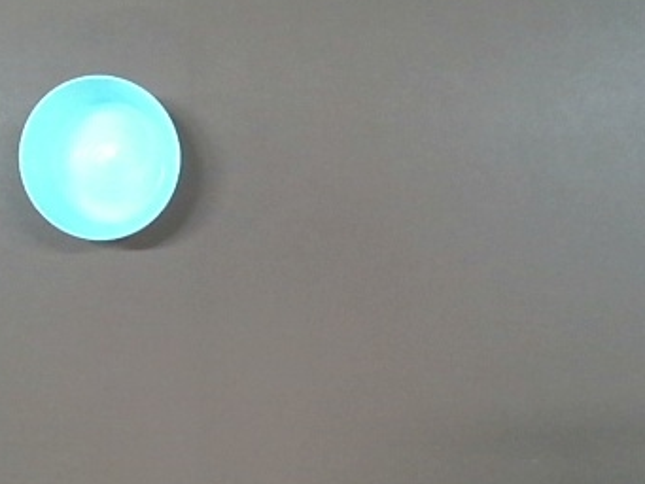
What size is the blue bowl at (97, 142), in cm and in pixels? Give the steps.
Real size ~ 12.0 cm
Opposite edges: (100, 76), (100, 239)
Size in pixels = 239 - 76 = 163 px
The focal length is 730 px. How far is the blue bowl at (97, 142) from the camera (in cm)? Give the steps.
Distance = focal length * real size / size in pixels = 730 * 12.0 / 163 = 53.7 cm
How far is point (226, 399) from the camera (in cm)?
59.1
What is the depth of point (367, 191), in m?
0.569
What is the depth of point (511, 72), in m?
0.556
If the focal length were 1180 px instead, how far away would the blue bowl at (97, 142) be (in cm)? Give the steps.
Distance = focal length * real size / size in pixels = 1180 * 12.0 / 163 = 86.9 cm
